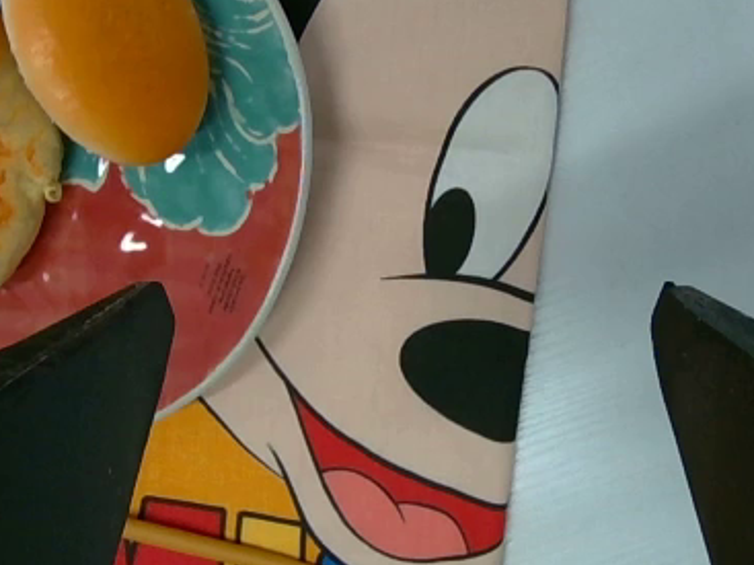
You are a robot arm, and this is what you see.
| sideways move to the round bun at (99, 15) (cm; use signs: + is right) | -9.3 |
| the plate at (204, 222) left/right of gripper | left |
| axial distance tip to the plate (cm) | 9.4 |
| the round bun at (99, 15) distance from viewpoint (cm) | 24.2 |
